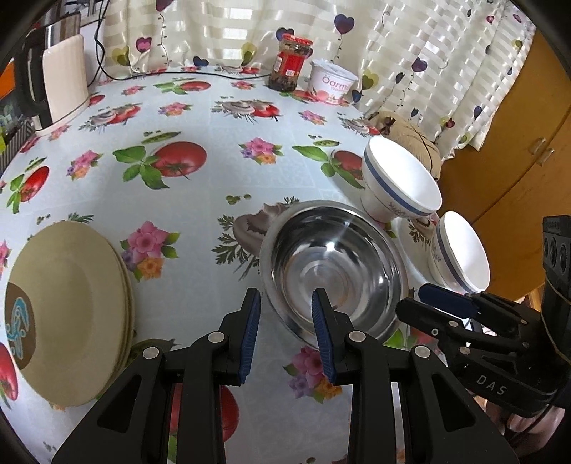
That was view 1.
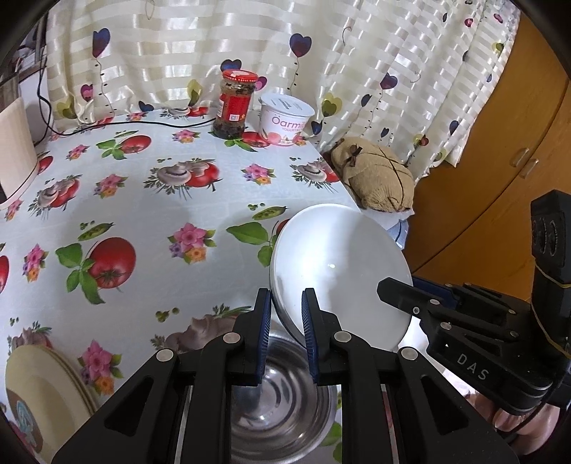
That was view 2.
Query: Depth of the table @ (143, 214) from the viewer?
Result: Somewhere near 24.2cm.
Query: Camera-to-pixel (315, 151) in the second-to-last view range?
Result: Roughly 29.7cm from the viewpoint.
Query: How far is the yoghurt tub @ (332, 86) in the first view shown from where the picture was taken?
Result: Somewhere near 38.7cm.
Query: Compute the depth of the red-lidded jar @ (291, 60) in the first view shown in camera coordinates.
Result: About 33.5cm from the camera.
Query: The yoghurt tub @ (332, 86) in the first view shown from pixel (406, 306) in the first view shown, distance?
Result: Straight line: 45.7cm.
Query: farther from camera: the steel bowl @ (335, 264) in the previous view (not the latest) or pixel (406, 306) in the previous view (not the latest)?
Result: Probably the steel bowl @ (335, 264) in the previous view (not the latest).
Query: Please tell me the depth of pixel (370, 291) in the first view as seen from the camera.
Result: Roughly 17.0cm.
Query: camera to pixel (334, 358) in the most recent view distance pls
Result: Roughly 7.0cm from the viewpoint.
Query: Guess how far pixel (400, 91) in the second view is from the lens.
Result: Estimated at 54.1cm.
